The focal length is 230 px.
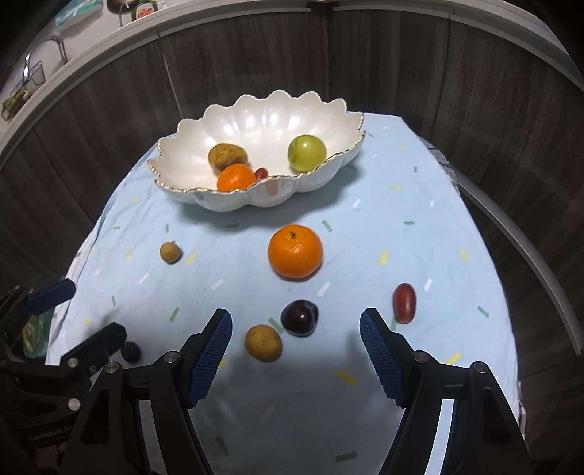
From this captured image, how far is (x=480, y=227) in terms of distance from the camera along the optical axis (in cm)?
34.0

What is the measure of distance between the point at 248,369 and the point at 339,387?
6.9 cm

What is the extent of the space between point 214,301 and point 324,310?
95mm

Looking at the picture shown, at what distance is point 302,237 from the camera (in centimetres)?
17.7

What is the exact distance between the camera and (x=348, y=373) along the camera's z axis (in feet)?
0.466

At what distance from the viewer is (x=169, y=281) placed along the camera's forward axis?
0.202m

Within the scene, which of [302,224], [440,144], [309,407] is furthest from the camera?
[440,144]

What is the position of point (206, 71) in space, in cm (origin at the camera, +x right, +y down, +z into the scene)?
(-21.5, -43.3, 38.5)

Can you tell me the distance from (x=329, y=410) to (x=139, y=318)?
0.190m

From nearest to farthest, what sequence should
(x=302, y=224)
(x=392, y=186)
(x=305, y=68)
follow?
1. (x=302, y=224)
2. (x=392, y=186)
3. (x=305, y=68)

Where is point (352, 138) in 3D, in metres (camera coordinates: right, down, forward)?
(0.069, -0.134, 0.240)

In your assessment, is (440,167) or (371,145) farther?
(371,145)

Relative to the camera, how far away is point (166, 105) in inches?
15.75

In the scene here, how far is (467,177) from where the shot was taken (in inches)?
12.89

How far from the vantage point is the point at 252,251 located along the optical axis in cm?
21.5

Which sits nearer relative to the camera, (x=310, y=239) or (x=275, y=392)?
(x=275, y=392)

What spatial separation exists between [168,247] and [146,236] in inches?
2.62

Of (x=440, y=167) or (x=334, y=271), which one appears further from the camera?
(x=440, y=167)

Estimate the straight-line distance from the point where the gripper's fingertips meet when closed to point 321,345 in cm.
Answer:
4.9

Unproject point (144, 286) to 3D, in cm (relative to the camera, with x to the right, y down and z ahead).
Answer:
(-16.0, 3.8, 19.9)

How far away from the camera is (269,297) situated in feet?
0.608

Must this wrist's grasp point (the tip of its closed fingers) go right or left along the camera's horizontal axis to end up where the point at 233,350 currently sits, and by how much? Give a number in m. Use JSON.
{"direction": "left", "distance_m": 0.049}

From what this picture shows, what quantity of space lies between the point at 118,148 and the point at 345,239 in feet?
1.947

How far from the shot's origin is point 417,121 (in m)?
0.372

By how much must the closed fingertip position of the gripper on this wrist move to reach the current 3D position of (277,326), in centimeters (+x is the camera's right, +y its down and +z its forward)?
(-1.4, 2.4, 4.0)

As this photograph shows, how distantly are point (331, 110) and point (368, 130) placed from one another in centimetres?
9.2

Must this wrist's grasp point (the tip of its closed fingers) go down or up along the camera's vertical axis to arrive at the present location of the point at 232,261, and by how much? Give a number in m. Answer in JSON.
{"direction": "up", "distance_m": 0.026}
